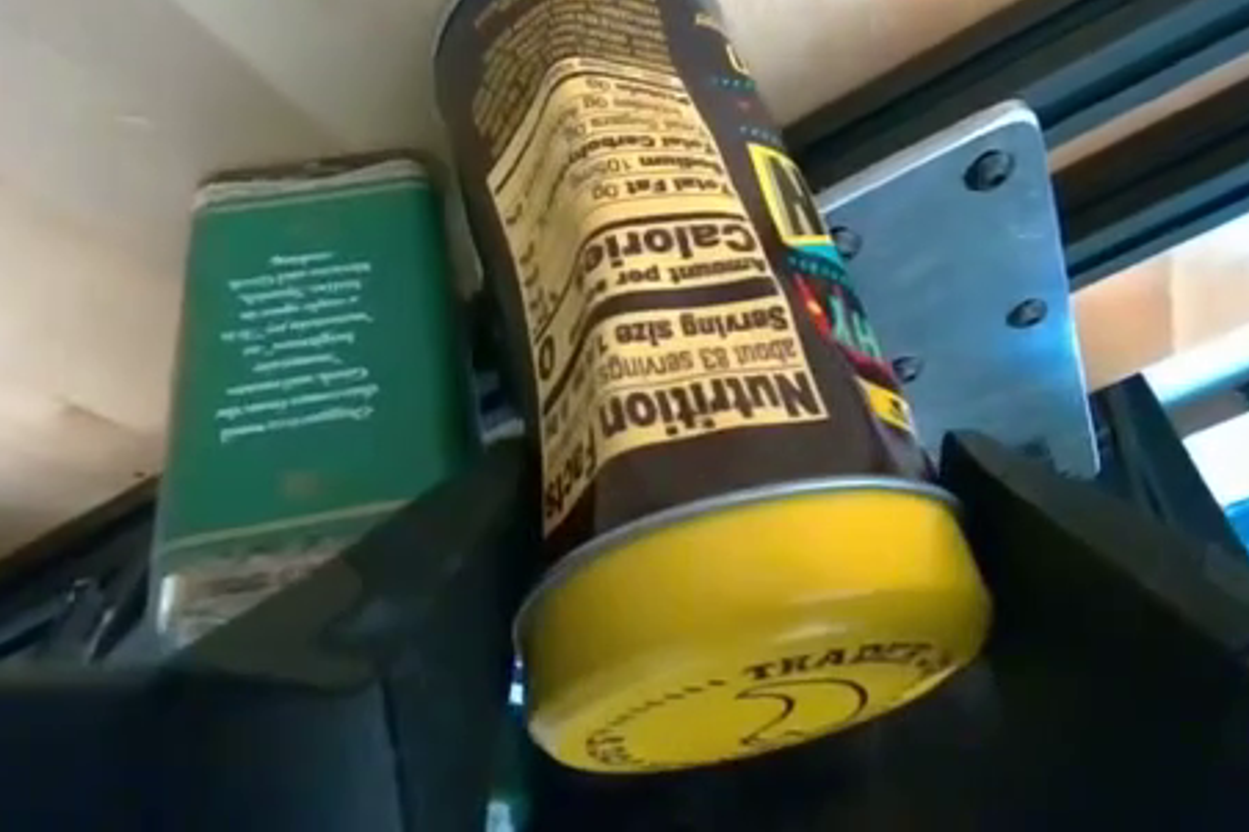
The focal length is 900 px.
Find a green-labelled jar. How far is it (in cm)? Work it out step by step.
Location: (297, 377)
Edges: (173, 388), (475, 426)
Span in pixels = sqrt((475 - 173)**2 + (426 - 388)**2) = 304 px
Actual span ~ 4.4 cm
Depth = focal length * actual span / span in pixels = 900 * 4.4 / 304 = 13.0 cm
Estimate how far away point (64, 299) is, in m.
0.173
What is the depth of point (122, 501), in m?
0.228
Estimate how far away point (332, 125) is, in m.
0.155
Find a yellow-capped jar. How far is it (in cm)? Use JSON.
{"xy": [664, 363], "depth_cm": 9.1}
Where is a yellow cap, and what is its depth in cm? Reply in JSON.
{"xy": [750, 639], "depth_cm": 7.3}
